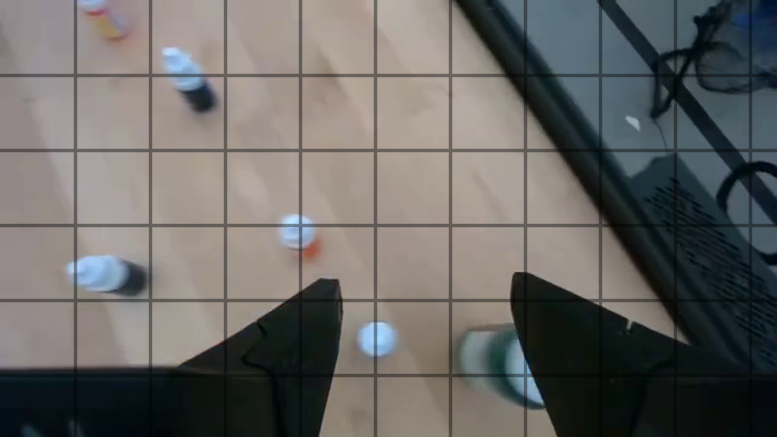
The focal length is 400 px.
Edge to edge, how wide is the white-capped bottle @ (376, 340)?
1.8 cm, roughly.
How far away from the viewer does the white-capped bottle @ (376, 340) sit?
I'd say 19.1 cm.
